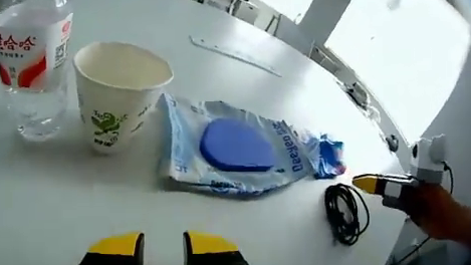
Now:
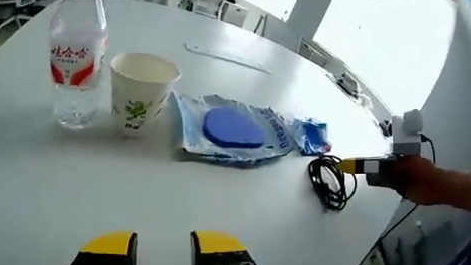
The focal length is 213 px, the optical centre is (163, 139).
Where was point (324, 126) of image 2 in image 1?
[340, 145]
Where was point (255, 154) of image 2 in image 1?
[262, 181]
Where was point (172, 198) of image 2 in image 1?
[148, 243]
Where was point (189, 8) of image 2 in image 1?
[200, 2]
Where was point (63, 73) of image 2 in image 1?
[8, 71]
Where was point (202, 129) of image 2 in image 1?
[199, 147]
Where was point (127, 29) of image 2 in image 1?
[125, 16]
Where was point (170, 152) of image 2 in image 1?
[152, 179]
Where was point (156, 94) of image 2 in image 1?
[133, 104]
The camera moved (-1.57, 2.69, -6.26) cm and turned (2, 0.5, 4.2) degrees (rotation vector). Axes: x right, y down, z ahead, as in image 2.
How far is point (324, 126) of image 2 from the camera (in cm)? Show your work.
Match in image 1: (340, 145)
Lens distortion: too large to triangulate
Depth ≈ 38.2 cm
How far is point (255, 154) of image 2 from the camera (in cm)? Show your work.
Match in image 1: (262, 181)
Lens distortion: too large to triangulate
Depth ≈ 28.3 cm
